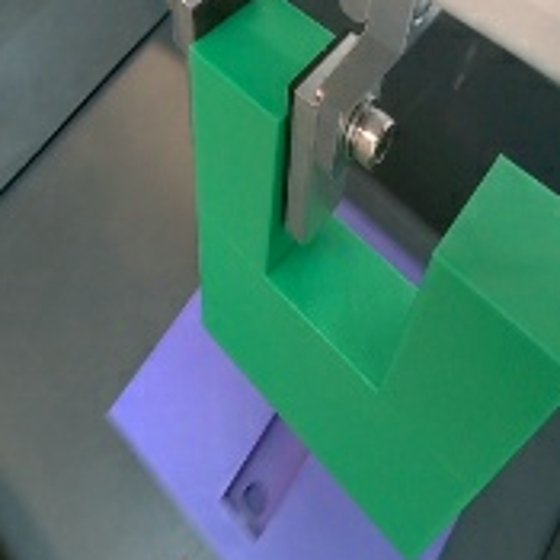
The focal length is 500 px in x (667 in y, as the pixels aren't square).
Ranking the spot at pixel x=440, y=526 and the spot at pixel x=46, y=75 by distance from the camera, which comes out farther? The spot at pixel x=46, y=75.
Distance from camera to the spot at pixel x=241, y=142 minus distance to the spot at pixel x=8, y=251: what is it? About -347 mm.
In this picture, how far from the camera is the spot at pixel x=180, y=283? About 471 mm.
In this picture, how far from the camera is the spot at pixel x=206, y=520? About 355 mm.
